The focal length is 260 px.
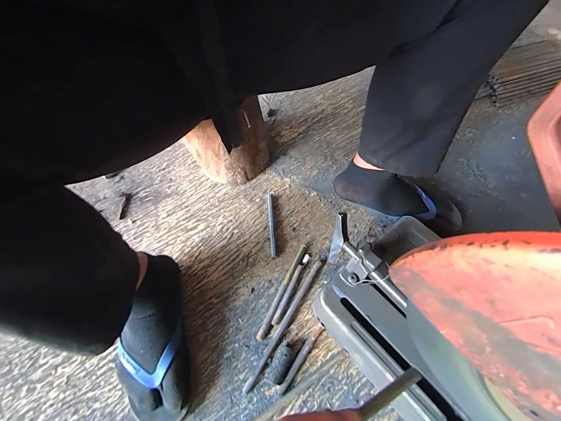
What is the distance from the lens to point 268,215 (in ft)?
1.921

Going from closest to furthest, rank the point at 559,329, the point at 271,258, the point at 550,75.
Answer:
the point at 559,329
the point at 271,258
the point at 550,75

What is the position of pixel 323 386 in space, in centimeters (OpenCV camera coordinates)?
(6.9, 28.3, 42.4)

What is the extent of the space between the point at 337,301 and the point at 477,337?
24.8cm

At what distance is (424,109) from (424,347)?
0.298 meters

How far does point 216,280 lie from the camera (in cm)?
51.0

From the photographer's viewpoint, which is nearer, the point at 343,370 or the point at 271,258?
the point at 343,370

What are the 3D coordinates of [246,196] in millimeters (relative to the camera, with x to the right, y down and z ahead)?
(-81, -33, 612)

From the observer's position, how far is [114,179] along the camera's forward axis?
2.088 feet

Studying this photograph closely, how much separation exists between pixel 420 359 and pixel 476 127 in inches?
25.36

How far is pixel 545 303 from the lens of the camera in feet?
0.461

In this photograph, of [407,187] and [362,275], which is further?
[407,187]

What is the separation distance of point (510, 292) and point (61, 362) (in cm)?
60.6

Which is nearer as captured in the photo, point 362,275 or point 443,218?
point 362,275

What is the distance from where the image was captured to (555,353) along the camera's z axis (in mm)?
149

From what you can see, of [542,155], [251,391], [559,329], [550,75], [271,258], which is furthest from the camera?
[550,75]

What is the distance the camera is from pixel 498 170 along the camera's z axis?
0.637 meters

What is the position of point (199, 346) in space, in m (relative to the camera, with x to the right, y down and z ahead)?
(-0.139, 0.233, 0.449)

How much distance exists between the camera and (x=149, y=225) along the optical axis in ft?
1.892

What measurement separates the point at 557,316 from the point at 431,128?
0.934 feet

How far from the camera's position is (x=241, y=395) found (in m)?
0.414

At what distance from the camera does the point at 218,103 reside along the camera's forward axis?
38.8cm

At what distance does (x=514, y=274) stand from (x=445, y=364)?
0.213 m
